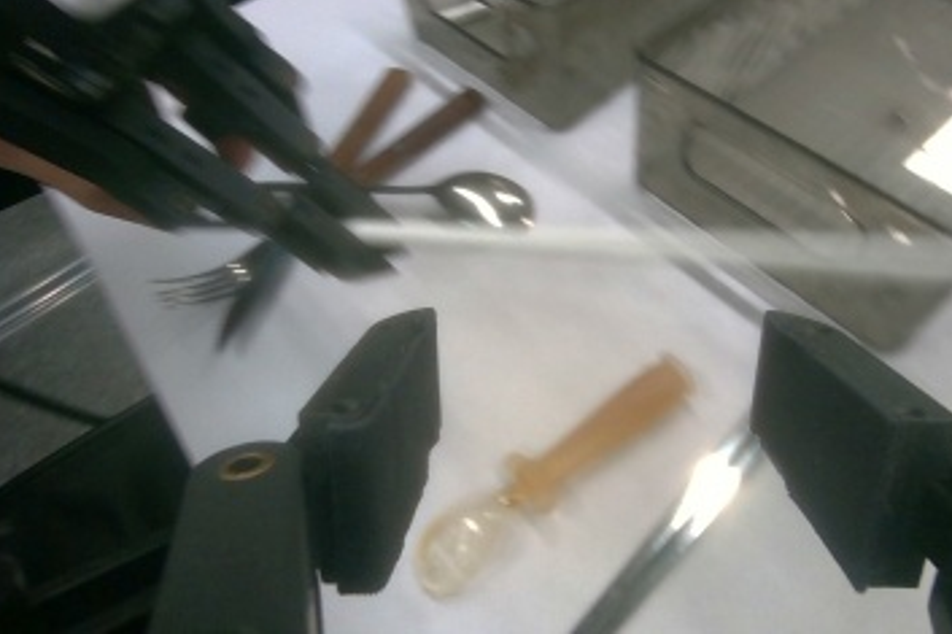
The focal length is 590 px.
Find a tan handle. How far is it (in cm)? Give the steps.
Pixel: (653, 395)
Opposite edges: (506, 498), (689, 379)
Size in pixels = √((689 − 506)² + (498 − 379)²) = 218 px
Actual size ≈ 8.4 cm
Distance = focal length × actual size ÷ size in pixels = 590 × 8.4 ÷ 218 = 22.7 cm
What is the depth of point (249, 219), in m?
0.18
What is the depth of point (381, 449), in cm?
7.1
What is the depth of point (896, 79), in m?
0.33
